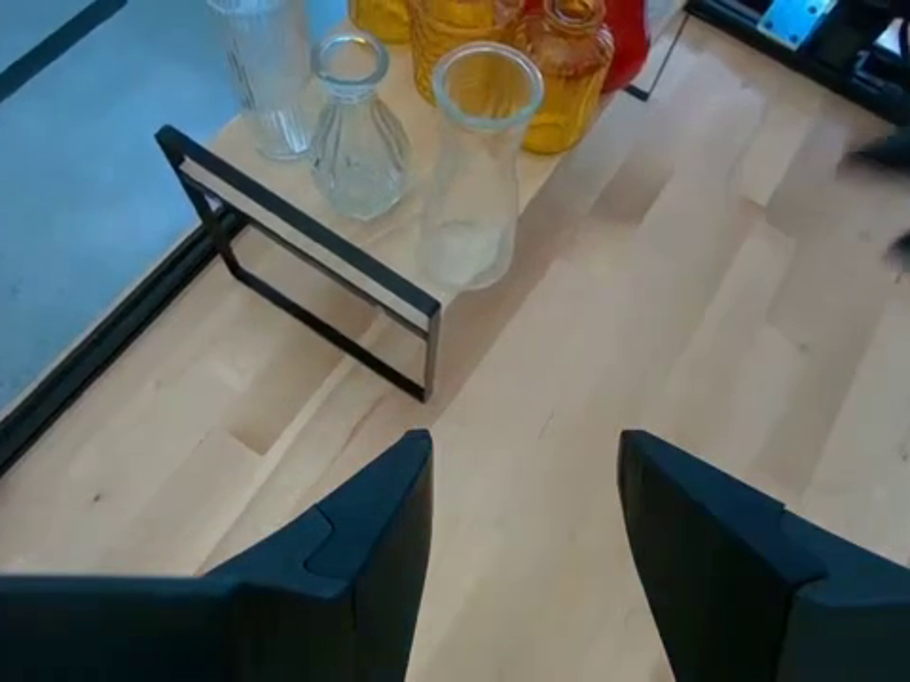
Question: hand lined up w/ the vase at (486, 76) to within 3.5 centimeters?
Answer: No

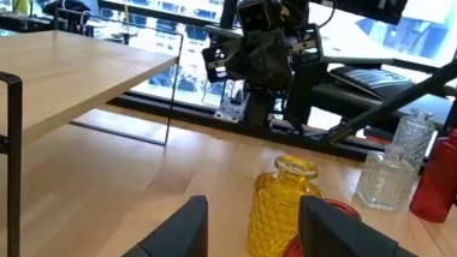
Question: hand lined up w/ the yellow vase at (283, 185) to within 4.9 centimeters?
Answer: No

